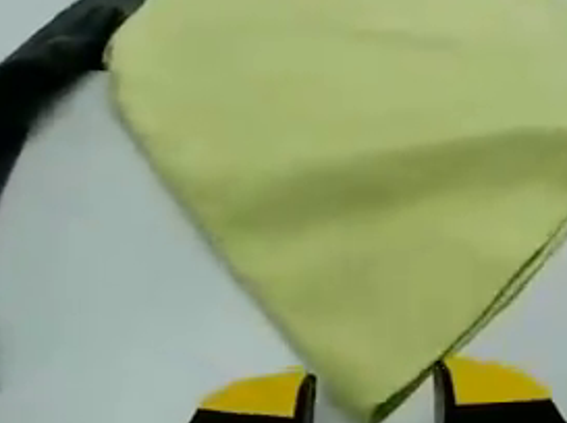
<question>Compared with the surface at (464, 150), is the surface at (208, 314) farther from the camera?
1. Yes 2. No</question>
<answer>2.</answer>
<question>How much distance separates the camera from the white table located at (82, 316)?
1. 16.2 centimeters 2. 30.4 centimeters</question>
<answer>1.</answer>
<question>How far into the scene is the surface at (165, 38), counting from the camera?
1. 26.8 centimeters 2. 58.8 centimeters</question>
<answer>1.</answer>
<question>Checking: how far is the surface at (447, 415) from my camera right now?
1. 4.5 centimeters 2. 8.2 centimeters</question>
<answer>2.</answer>
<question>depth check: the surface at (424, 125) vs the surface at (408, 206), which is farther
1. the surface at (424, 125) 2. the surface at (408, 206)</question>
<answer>1.</answer>
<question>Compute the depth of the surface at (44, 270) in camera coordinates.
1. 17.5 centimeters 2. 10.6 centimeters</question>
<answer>1.</answer>
